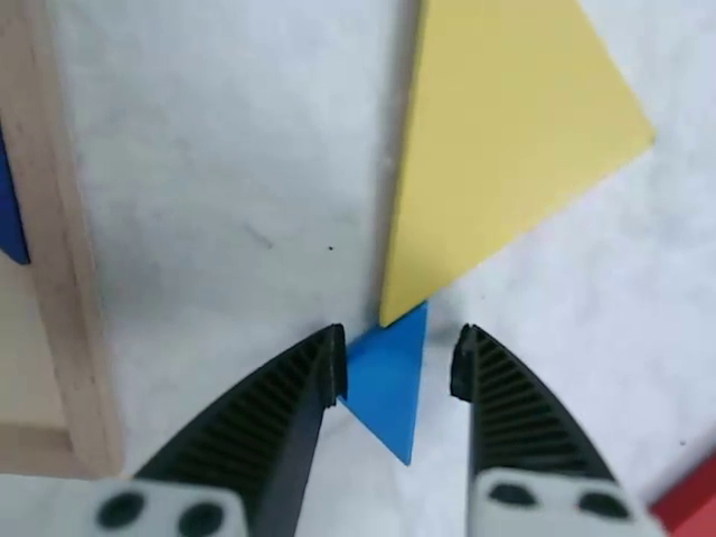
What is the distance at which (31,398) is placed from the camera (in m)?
0.132

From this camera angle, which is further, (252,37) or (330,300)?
(330,300)

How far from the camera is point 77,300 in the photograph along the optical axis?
11.4 cm

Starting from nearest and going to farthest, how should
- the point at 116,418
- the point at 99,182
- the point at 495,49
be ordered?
the point at 495,49 < the point at 99,182 < the point at 116,418

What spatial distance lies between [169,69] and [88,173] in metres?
0.030

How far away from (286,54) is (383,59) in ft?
0.061

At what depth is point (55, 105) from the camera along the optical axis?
101mm

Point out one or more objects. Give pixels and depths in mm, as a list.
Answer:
- yellow triangle (505,147): 96 mm
- light blue triangle (387,380): 117 mm

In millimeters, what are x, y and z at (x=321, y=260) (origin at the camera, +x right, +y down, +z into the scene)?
(-11, -2, 114)

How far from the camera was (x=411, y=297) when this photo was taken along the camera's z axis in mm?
109

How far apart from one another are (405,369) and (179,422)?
64 millimetres

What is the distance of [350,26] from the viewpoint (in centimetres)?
9.5

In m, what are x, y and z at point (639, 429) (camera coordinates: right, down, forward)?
(0.068, 0.040, 0.128)

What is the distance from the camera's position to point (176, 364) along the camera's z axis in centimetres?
12.7

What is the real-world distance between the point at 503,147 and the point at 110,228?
0.285 feet

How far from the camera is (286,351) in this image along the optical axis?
0.109m

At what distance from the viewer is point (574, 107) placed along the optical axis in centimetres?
9.3

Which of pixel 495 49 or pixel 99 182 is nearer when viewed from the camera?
pixel 495 49
